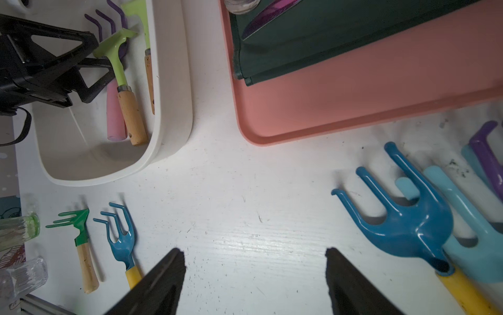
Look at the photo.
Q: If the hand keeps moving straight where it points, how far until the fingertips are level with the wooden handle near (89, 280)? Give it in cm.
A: 14.2 centimetres.
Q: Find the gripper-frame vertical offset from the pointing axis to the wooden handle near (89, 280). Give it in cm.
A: Down: 26.9 centimetres.
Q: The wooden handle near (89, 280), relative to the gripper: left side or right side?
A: Left.
